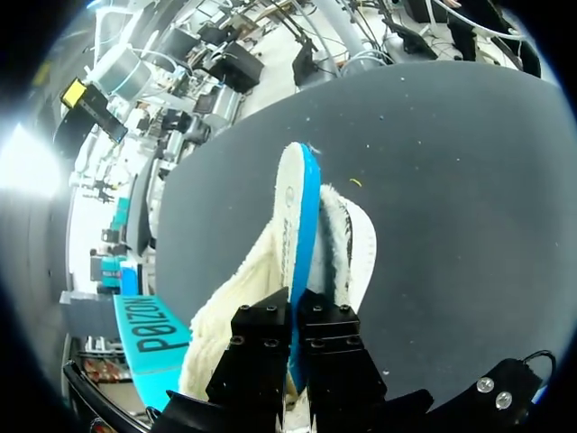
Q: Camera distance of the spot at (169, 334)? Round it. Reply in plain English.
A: Along the camera's viewing axis, the spot at (169, 334) is 10in out.
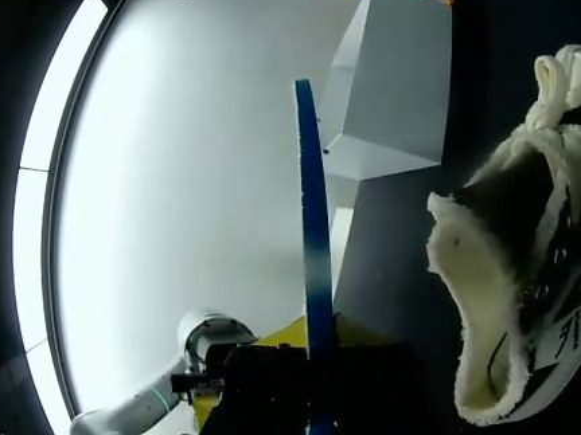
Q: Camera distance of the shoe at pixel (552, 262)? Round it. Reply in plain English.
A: Along the camera's viewing axis, the shoe at pixel (552, 262) is 3in out.
